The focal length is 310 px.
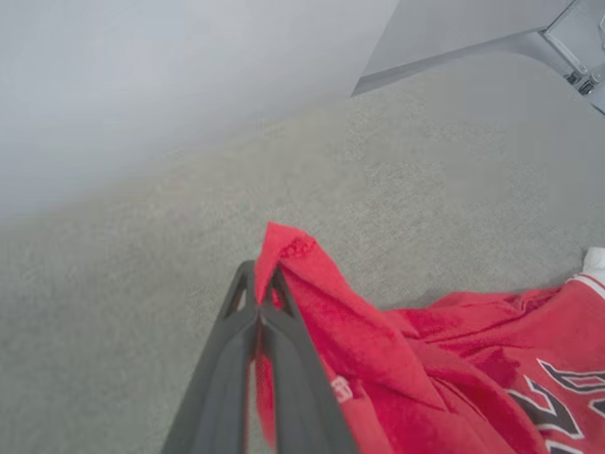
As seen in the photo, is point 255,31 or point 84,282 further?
point 255,31

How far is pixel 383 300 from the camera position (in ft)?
0.793

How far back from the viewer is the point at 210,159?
265 millimetres

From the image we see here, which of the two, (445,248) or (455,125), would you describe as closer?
(445,248)

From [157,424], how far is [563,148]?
50.5cm

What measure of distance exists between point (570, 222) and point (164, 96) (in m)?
0.464

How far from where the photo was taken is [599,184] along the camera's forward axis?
389 mm

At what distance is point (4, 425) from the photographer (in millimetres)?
153

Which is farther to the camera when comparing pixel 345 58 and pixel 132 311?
pixel 345 58

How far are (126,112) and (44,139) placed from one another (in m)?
0.093

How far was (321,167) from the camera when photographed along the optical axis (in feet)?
0.942

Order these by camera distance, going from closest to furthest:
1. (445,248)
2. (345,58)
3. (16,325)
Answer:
(16,325) < (445,248) < (345,58)

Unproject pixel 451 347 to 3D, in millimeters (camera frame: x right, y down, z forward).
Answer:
(96, 78, 213)

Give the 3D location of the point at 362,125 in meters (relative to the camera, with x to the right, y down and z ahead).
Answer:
(0.061, -0.105, 0.325)

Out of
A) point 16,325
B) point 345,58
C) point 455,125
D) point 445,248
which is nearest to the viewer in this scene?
point 16,325

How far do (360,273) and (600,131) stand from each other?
43.8cm

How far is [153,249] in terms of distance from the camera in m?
0.217

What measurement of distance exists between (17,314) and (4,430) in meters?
0.067

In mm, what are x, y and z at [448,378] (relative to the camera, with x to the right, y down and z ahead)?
(79, 82, 178)

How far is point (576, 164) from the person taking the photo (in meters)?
0.392

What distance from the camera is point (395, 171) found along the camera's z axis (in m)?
0.305

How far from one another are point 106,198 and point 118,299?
8.5cm

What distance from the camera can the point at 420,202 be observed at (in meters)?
0.294
